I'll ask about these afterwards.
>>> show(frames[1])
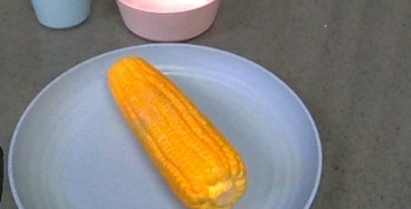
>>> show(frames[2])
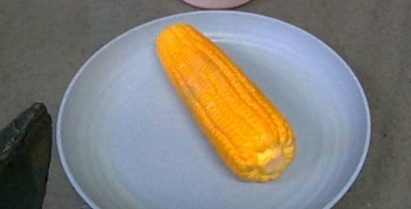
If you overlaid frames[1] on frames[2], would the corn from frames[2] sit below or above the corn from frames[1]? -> above
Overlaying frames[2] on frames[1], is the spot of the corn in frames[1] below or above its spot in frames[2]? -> below
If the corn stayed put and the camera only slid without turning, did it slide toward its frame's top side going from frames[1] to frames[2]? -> no
